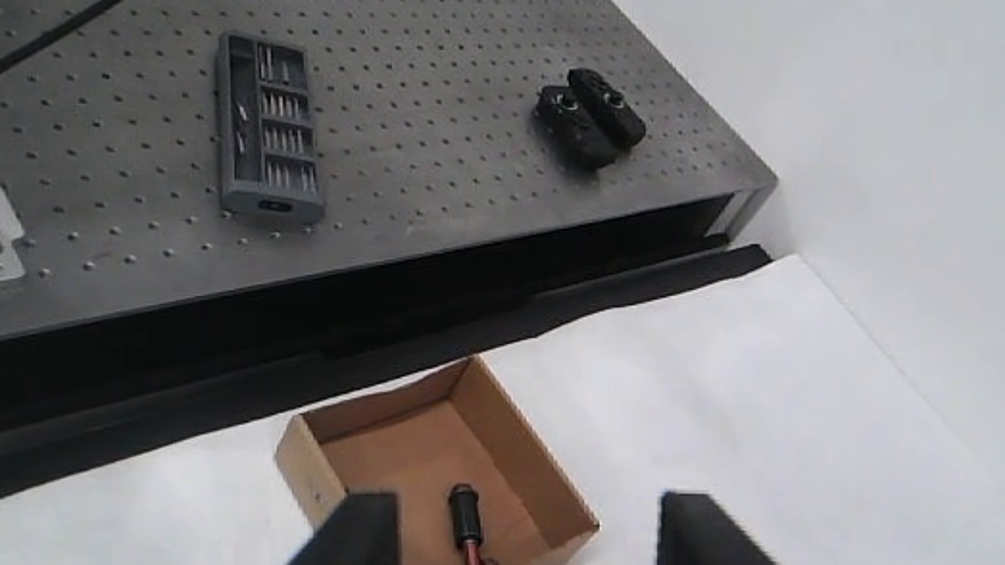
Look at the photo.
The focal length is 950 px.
Q: To reach the bit case at (264,123) from the image centre, should the gripper move away from or towards the image's left edge?
A: towards
Q: After a pan to centre the bit case at (264,123) that goes twice as far as needed, on which side of centre does the bit case at (264,123) end up, left or right?
A: right
